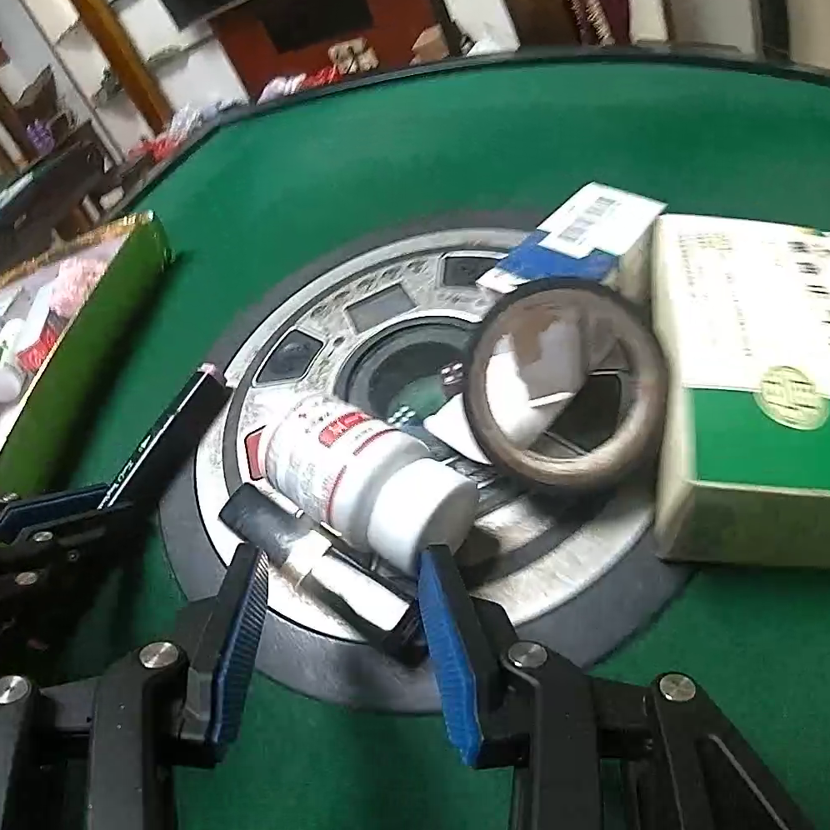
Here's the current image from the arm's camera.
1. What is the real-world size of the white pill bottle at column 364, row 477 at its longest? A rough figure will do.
6 cm.
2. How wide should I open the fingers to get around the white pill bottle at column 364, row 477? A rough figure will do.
3 cm.
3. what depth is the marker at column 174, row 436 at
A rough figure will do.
21 cm.
